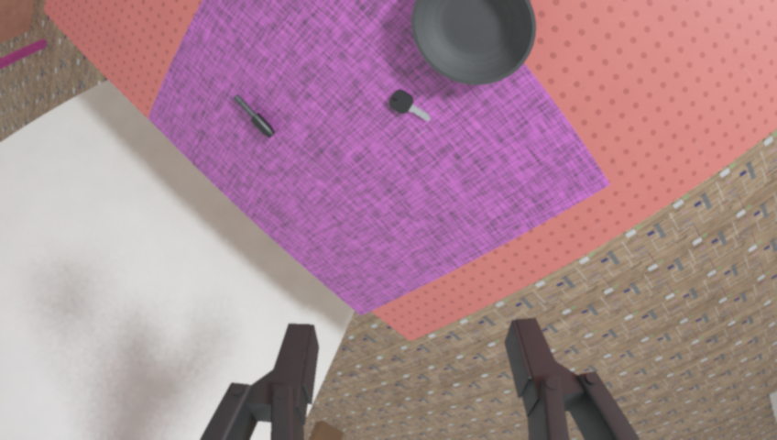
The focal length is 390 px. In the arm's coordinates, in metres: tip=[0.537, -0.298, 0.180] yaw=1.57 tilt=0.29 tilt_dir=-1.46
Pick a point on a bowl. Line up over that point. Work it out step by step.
Bowl: pixel (474, 38)
Where the gripper would land: (473, 114)
Error right in the image ≈ -0.004 m
Error up in the image ≈ 0.066 m
Image right, in the arm's axes = (cos(yaw), sin(yaw)) = (cos(1.57), sin(1.57)) = (0.001, 1.000)
Image up, in the arm's axes = (-sin(yaw), cos(yaw)) = (-1.000, 0.001)
Move = error right × image right + error up × image up = -0.004 × (0.001, 1.000) + 0.066 × (-1.000, 0.001) = (-0.066, -0.004) m
New position = tip + move = (0.537, -0.298) + (-0.066, -0.004) = (0.471, -0.302) m
Length of the move = √((-0.066)² + (-0.004)²) = 0.066 m
Lined up before moving (within 0.02 m)? 0.066 ≥ 0.02, so no
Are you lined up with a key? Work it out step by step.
Key: pixel (406, 104)
Where the gripper would land: (473, 114)
Error right in the image ≈ -0.057 m
Error up in the image ≈ 0.003 m
Image right, in the arm's axes = (cos(yaw), sin(yaw)) = (cos(1.57), sin(1.57)) = (0.001, 1.000)
Image up, in the arm's axes = (-sin(yaw), cos(yaw)) = (-1.000, 0.001)
Move = error right × image right + error up × image up = -0.057 × (0.001, 1.000) + 0.003 × (-1.000, 0.001) = (-0.003, -0.057) m
New position = tip + move = (0.537, -0.298) + (-0.003, -0.057) = (0.534, -0.355) m
Length of the move = √((-0.003)² + (-0.057)²) = 0.057 m
Lined up (within 0.02 m)? 0.057 ≥ 0.02, so no
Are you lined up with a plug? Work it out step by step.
Plug: pixel (256, 118)
Where the gripper would land: (473, 114)
Error right in the image ≈ -0.208 m
Error up in the image ≈ -0.019 m
Image right, in the arm's axes = (cos(yaw), sin(yaw)) = (cos(1.57), sin(1.57)) = (0.001, 1.000)
Image up, in the arm's axes = (-sin(yaw), cos(yaw)) = (-1.000, 0.001)
Move = error right × image right + error up × image up = -0.208 × (0.001, 1.000) + (-0.019) × (-1.000, 0.001) = (0.019, -0.208) m
New position = tip + move = (0.537, -0.298) + (0.019, -0.208) = (0.556, -0.506) m
Length of the move = √(0.019² + (-0.208)²) = 0.209 m
Lined up (within 0.02 m)? 0.209 ≥ 0.02, so no
